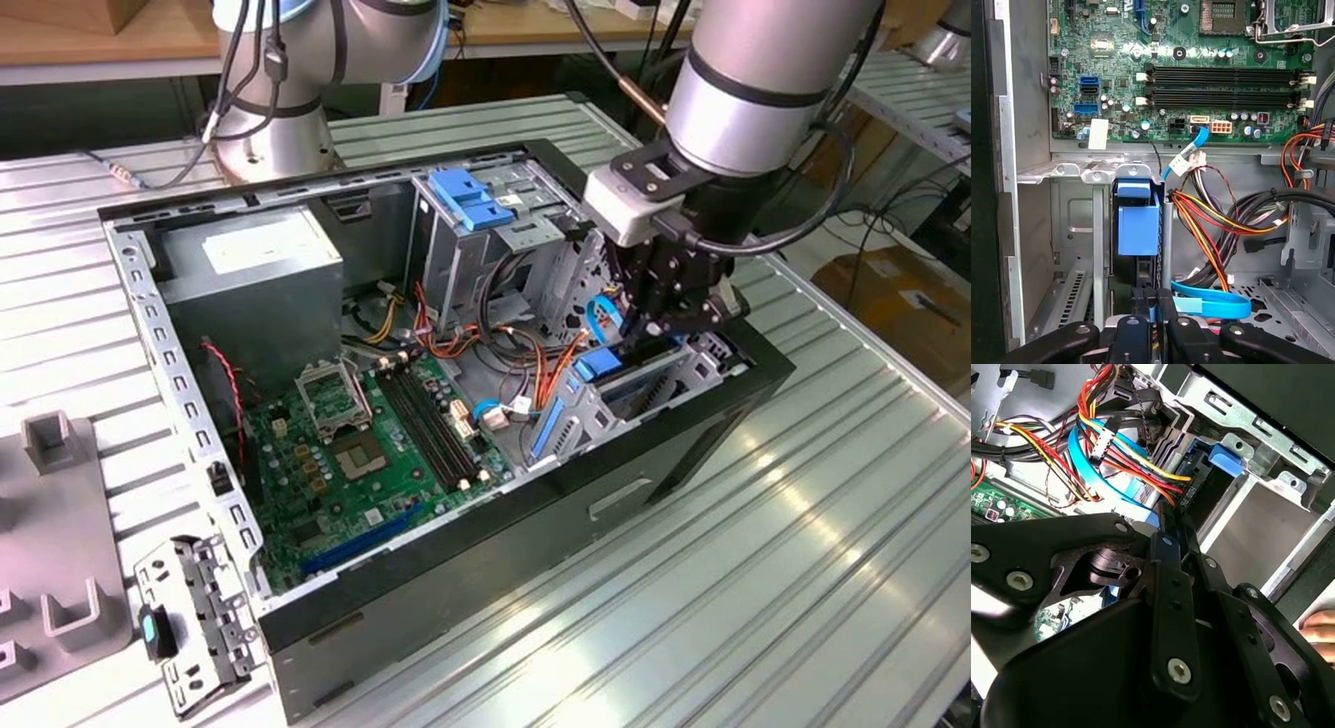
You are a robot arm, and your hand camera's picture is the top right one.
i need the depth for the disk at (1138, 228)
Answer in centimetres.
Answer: 15 centimetres from the camera.
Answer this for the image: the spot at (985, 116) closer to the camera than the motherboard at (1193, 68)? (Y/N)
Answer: Y
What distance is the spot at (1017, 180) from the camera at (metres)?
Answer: Around 0.15 metres.
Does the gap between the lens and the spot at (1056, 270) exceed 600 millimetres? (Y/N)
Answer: N
